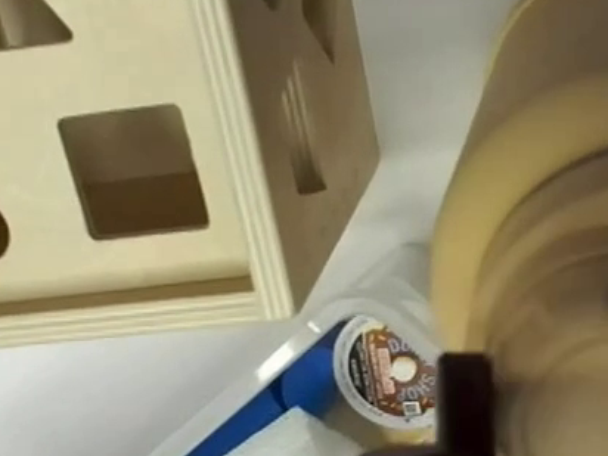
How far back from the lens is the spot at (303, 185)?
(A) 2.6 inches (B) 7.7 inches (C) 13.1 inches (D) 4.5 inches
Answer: C
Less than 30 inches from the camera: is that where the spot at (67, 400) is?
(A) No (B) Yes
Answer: B
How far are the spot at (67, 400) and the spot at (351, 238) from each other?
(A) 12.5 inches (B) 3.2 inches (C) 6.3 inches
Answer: C
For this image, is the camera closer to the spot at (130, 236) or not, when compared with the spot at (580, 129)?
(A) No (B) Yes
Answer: A
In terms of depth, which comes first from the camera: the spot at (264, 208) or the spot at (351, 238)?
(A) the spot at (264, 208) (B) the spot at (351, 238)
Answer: A
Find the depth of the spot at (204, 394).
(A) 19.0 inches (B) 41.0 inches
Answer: A
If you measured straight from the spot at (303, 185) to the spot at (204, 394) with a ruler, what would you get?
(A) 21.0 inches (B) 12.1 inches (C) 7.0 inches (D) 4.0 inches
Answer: C
